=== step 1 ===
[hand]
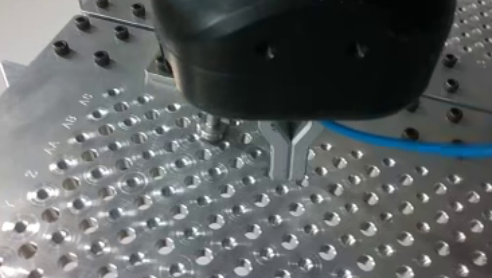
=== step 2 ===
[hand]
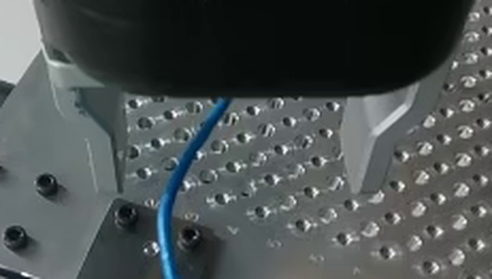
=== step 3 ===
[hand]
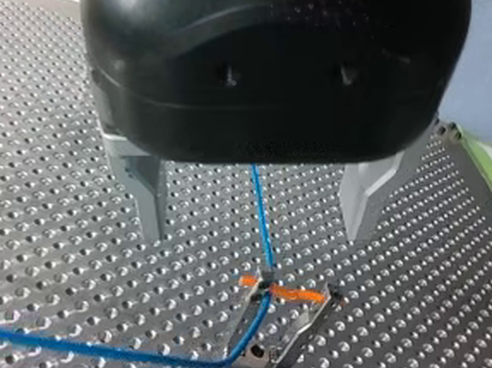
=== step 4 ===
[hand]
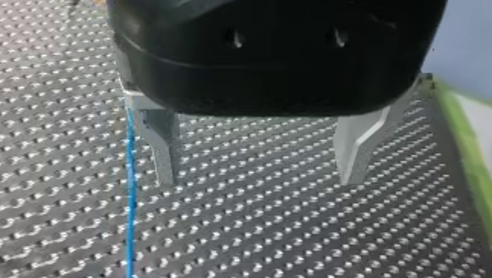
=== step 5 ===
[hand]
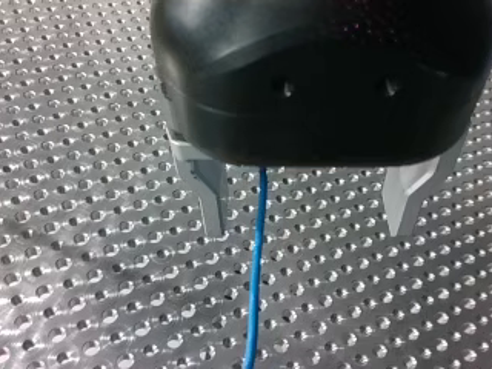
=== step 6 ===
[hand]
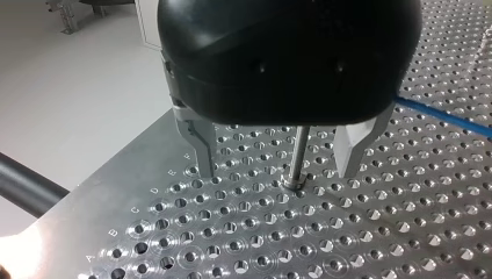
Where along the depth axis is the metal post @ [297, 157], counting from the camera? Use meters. Close to 0.248 m.
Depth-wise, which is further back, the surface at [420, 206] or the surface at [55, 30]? Looks like the surface at [55, 30].
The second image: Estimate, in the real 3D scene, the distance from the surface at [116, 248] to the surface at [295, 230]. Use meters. ~0.085 m
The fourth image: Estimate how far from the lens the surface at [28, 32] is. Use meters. Somewhere near 0.513 m.
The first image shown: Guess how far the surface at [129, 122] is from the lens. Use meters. Roughly 0.255 m.
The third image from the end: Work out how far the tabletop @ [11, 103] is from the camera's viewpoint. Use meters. About 0.430 m from the camera.
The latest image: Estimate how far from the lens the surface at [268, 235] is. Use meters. Roughly 0.233 m.
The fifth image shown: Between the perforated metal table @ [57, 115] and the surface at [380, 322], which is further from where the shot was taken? The perforated metal table @ [57, 115] is the more distant one.
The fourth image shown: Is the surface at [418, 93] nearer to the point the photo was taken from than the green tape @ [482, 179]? no
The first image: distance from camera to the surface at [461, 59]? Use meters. 0.325 m, roughly.
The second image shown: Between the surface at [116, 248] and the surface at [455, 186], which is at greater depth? My answer is the surface at [455, 186].
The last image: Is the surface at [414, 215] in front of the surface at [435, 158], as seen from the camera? yes
